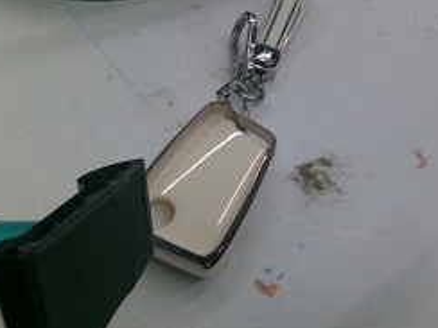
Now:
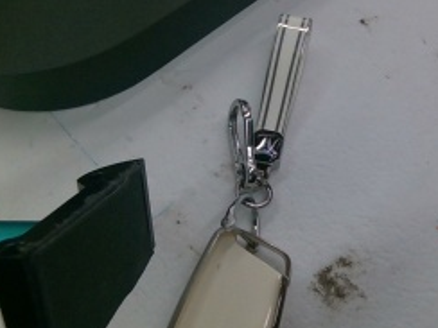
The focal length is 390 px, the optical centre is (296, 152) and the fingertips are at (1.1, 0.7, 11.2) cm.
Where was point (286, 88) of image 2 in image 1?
[288, 20]
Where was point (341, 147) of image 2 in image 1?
[333, 76]
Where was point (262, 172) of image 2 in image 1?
[258, 76]
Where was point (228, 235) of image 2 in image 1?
[219, 113]
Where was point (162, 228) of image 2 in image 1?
[153, 106]
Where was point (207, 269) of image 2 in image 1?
[193, 136]
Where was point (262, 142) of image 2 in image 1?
[262, 53]
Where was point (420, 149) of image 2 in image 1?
[404, 91]
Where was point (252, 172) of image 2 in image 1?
[249, 70]
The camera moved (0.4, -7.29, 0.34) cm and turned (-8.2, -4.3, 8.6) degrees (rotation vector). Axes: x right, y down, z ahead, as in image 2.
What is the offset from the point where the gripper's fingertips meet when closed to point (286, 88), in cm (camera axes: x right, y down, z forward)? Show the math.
In image 1: (288, 20)
Lens distortion: small
Corrected for the turn = (288, 20) rotated by (8.2, 4.3, -8.6) degrees = (292, -45)
Shift in y = -45 − 88 = -133 px
Pixels from centre = -45 − 152 = -197 px
Depth = (focal length × move down − pixels from centre × move ahead) / shift = (390 × (-7.29) − (-197) × 0.34) / (-133) = (-2843.1 − (-66.98)) / (-133) = -2776.12 / (-133) = 20.9 cm
Right of the camera = (x − centre x) × depth / focal length = (286 − 296) × 20.9 / 390 = -0.5 cm
Down from the camera = (y − centre y) × depth / focal length = (88 − 152) × 20.9 / 390 = -3.4 cm
From the fingertips = (right, down, depth) − fingertips = (-0.5, -3.4, 20.9) − (1.1, 0.7, 11.2) = (-1.6, -4.1, 9.7) cm
Between the fingers? no
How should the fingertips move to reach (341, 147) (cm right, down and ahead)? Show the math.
In image 1: (333, 76)
Lens distortion: small
Corrected for the turn = (333, 76) rotated by (8.2, 4.3, -8.6) degrees = (348, 8)
Shift in y = 8 − 147 = -139 px
Pixels from centre = 8 − 152 = -144 px
Depth = (focal length × move down − pixels from centre × move ahead) / shift = (390 × (-7.29) − (-144) × 0.34) / (-139) = (-2843.1 − (-48.96)) / (-139) = -2794.14 / (-139) = 20.1 cm
Right of the camera = (x − centre x) × depth / focal length = (341 − 296) × 20.1 / 390 = 2.3 cm
Down from the camera = (y − centre y) × depth / focal length = (147 − 152) × 20.1 / 390 = -0.3 cm
From the fingertips = (right, down, depth) − fingertips = (2.3, -0.3, 20.1) − (1.1, 0.7, 11.2) = (1.2, -1.0, 8.9) cm
Between the fingers? no
